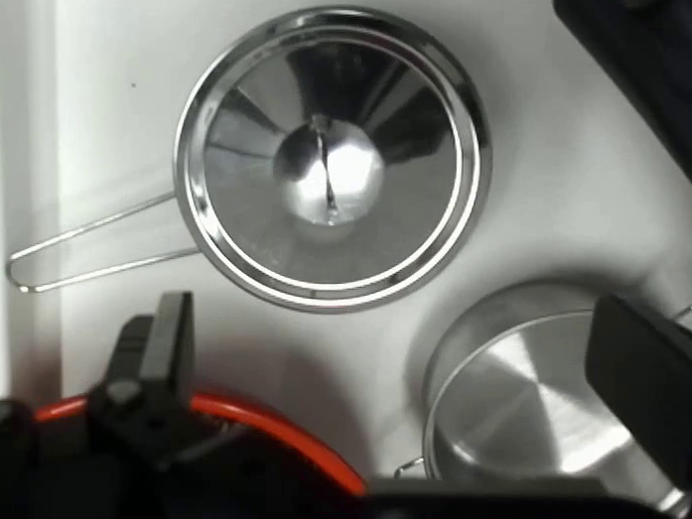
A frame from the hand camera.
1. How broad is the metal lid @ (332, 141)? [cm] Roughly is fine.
10
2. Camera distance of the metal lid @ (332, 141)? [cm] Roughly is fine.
23
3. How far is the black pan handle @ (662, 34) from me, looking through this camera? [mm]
158
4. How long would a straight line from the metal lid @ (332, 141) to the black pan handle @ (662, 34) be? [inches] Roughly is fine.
4
